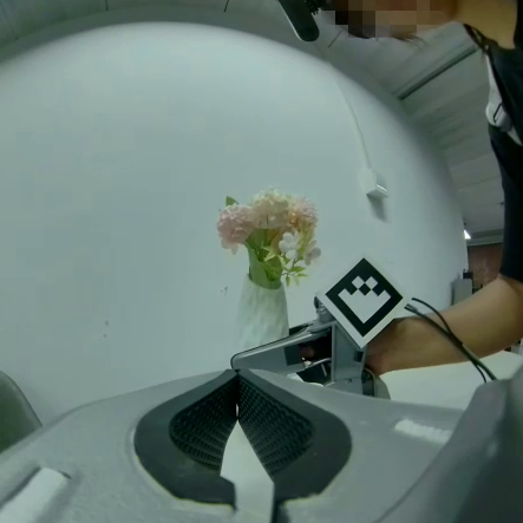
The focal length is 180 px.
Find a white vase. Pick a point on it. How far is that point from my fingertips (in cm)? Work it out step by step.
Where the fingertips would meet: at (254, 366), depth ~ 11.0 cm
White vase: at (262, 307), depth ~ 20.5 cm
Ahead = object depth - fingertip depth = 20.5 - 11.0 = 9.5 cm
Right of the fingertips ~ 1.6 cm
Down from the fingertips ~ -2.6 cm
Total distance = sqrt(ahead**2 + right**2 + down**2) = sqrt(9.5**2 + 1.6**2 + (-2.6)**2) = 10.0 cm
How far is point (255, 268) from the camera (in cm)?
20.5
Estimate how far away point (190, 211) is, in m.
0.350
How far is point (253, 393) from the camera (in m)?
0.087
